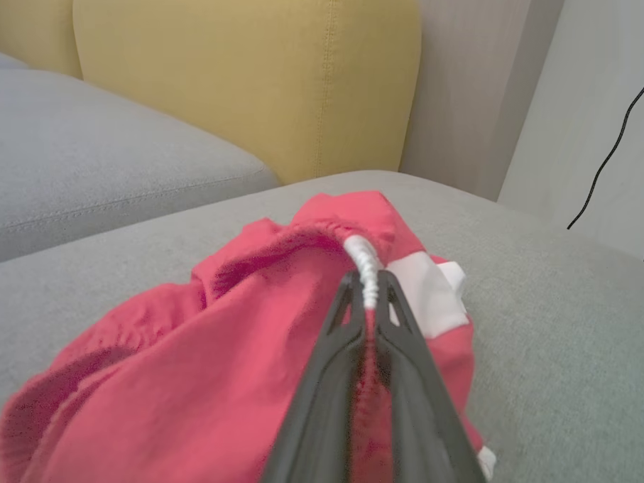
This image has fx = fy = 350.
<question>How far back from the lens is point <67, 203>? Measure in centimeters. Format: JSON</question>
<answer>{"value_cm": 42.5}</answer>
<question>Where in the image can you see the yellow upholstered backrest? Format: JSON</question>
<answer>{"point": [246, 76]}</answer>
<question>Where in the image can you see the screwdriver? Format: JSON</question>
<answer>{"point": null}</answer>
